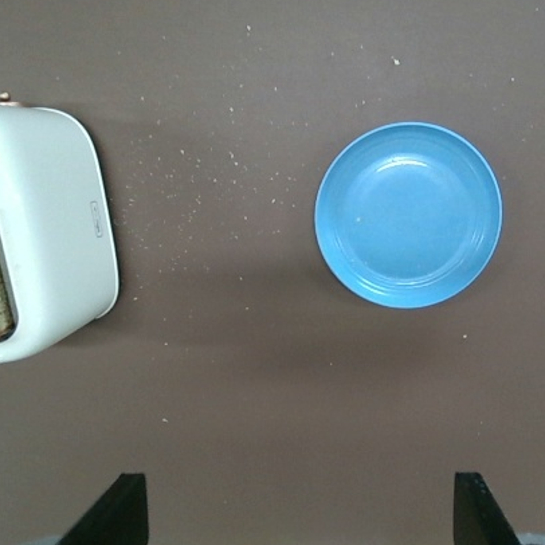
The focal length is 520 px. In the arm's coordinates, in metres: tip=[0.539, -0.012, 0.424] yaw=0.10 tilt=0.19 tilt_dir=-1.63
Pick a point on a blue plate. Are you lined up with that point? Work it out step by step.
Blue plate: pixel (408, 210)
Spot straight below the gripper: (336, 237)
Error right in the picture ≈ 0.079 m
Error up in the picture ≈ 0.028 m
Picture right, in the arm's axes = (cos(yaw), sin(yaw)) = (cos(0.10), sin(0.10)) = (0.995, 0.100)
Picture up, in the arm's axes = (-sin(yaw), cos(yaw)) = (-0.100, 0.995)
Move = error right · picture right + error up · picture up = 0.079 · (0.995, 0.100) + 0.028 · (-0.100, 0.995) = (0.076, 0.036) m
Goal = tip + move = (0.539, -0.012) + (0.076, 0.036) = (0.615, 0.024) m
Length of the move = √(0.076² + 0.036²) = 0.084 m
Lined up (within 0.02 m)? 0.084 ≥ 0.02, so no
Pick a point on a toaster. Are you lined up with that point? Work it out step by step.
Toaster: pixel (22, 159)
Spot straight below the gripper: (336, 237)
Error right in the picture ≈ -0.256 m
Error up in the picture ≈ 0.094 m
Picture right, in the arm's axes = (cos(yaw), sin(yaw)) = (cos(0.10), sin(0.10)) = (0.995, 0.100)
Picture up, in the arm's axes = (-sin(yaw), cos(yaw)) = (-0.100, 0.995)
Move = error right · picture right + error up · picture up = -0.256 · (0.995, 0.100) + 0.094 · (-0.100, 0.995) = (-0.264, 0.068) m
Goal = tip + move = (0.539, -0.012) + (-0.264, 0.068) = (0.275, 0.056) m
Length of the move = √((-0.264)² + 0.068²) = 0.273 m
Lined up (within 0.02 m)? 0.273 ≥ 0.02, so no
